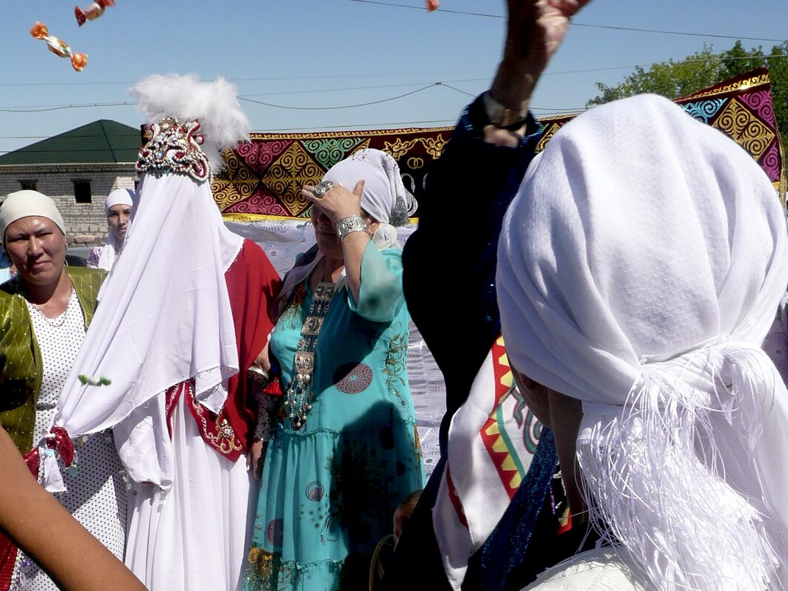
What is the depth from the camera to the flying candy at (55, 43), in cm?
244.7
